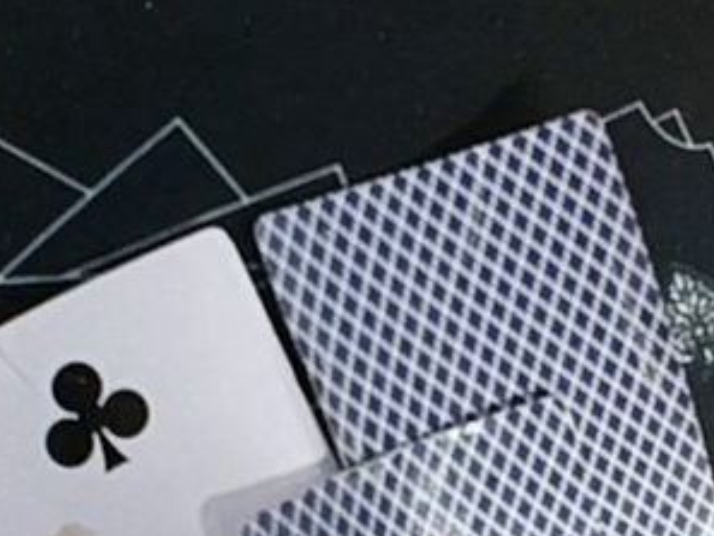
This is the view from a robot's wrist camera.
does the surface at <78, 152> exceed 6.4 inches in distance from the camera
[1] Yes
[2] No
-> 2
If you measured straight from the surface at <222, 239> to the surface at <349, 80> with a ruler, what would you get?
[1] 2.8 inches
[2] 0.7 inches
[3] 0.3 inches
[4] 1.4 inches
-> 4
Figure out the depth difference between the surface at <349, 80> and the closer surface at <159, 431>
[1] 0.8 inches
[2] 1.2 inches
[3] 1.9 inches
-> 1
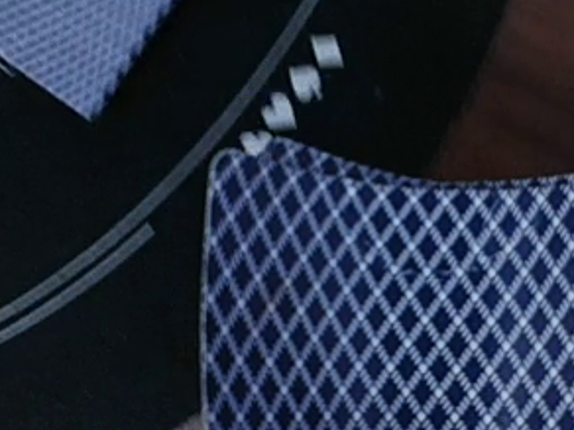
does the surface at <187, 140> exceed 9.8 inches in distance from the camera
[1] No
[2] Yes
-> 1
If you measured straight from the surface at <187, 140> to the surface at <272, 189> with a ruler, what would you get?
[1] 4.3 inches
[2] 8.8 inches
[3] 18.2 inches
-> 1
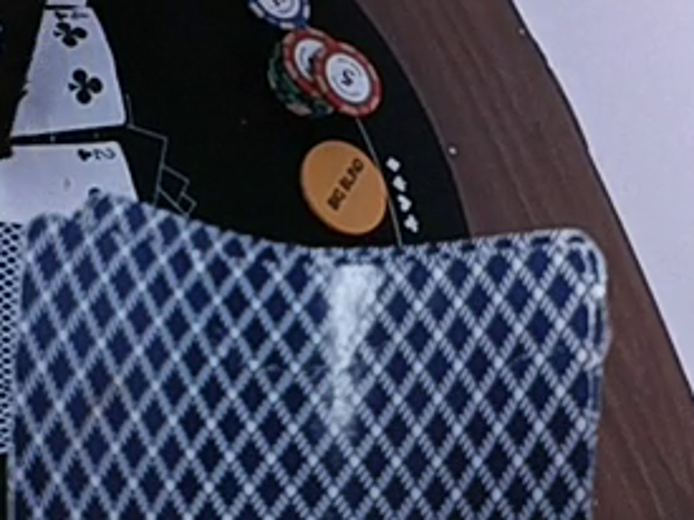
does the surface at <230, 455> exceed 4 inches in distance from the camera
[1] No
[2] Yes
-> 1
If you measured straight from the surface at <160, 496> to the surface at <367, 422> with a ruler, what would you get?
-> 0.7 inches
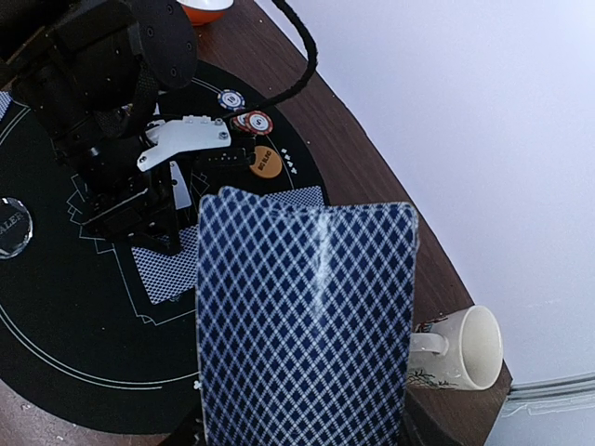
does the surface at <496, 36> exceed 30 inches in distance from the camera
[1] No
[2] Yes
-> 1
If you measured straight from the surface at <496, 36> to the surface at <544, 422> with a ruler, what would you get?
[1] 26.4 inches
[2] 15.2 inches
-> 1
